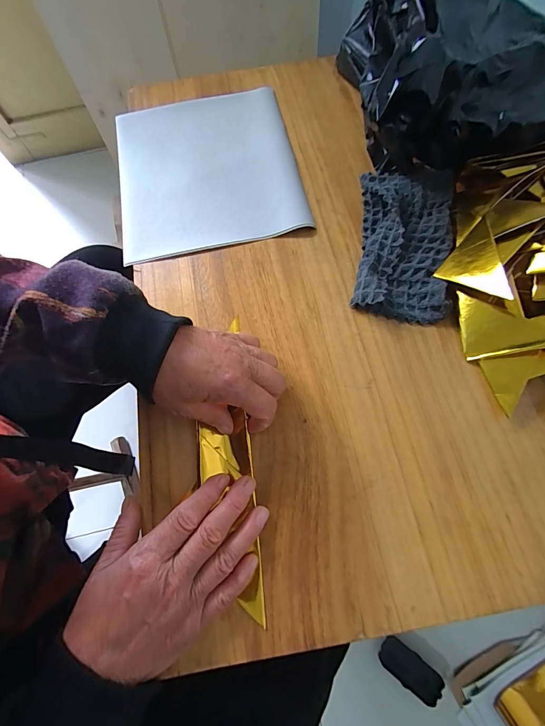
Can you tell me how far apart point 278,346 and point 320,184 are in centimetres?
21.6

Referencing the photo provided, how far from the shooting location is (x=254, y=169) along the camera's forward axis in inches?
15.18

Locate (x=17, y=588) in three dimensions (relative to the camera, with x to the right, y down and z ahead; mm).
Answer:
(-204, 180, 256)

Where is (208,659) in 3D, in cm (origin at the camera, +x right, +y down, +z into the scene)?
(-4.5, 21.1, 22.7)

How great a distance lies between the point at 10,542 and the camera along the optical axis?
253 millimetres

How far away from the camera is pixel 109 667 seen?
7.62 inches

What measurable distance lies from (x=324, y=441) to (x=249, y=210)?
26.7cm

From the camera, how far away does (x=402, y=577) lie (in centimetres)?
23.9

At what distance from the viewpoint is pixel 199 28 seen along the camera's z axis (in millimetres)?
783

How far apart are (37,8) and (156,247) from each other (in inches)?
29.14

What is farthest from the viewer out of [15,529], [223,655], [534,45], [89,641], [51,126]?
[51,126]

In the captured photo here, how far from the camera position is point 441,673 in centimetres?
56.2

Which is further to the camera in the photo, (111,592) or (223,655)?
(223,655)

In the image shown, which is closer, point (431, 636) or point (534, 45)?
point (534, 45)

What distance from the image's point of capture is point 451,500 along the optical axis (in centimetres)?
25.6

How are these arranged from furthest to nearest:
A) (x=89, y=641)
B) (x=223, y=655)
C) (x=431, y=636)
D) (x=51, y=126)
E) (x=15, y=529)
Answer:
(x=51, y=126), (x=431, y=636), (x=15, y=529), (x=223, y=655), (x=89, y=641)

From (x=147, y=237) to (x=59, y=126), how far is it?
3.023ft

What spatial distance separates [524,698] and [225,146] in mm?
986

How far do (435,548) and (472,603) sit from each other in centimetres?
4.0

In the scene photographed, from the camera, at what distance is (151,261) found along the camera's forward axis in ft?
1.14

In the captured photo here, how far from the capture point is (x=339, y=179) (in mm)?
383

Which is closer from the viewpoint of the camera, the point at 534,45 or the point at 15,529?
the point at 15,529

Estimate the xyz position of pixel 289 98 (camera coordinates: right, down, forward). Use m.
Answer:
(0.023, -0.362, 0.437)
